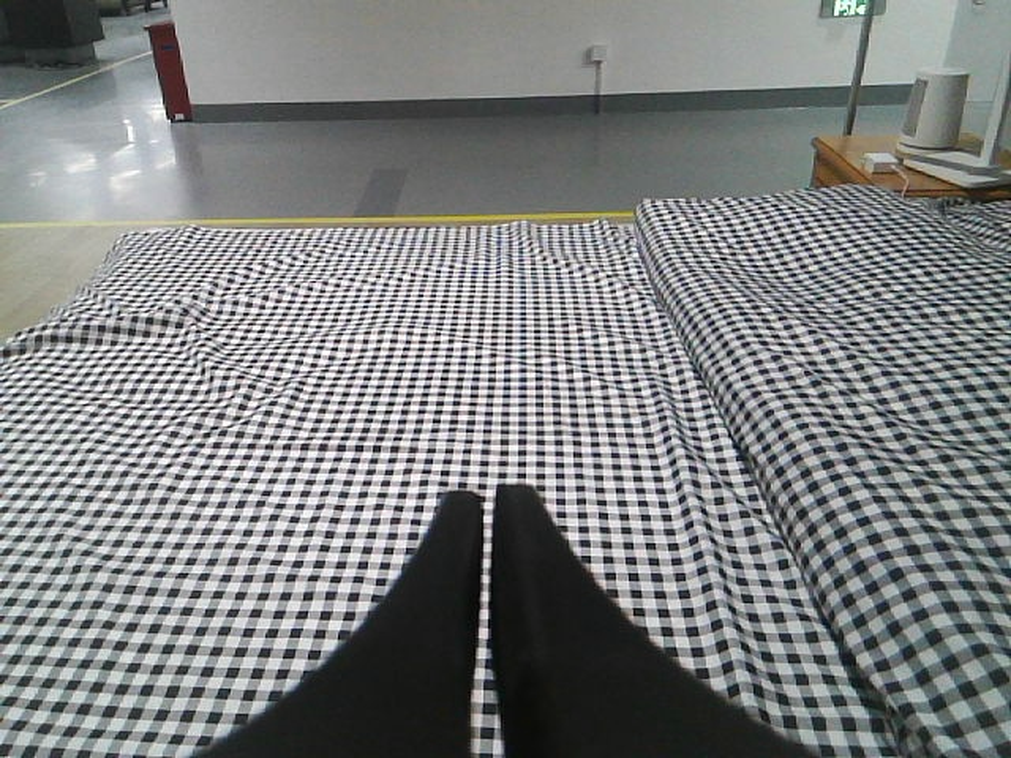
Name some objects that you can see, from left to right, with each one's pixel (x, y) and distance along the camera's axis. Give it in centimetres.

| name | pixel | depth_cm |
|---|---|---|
| black and white checkered tablecloth | [228, 447] | 90.2 |
| black and white checkered tablecloth | [853, 345] | 92.0 |
| white cylindrical object | [937, 100] | 180.6 |

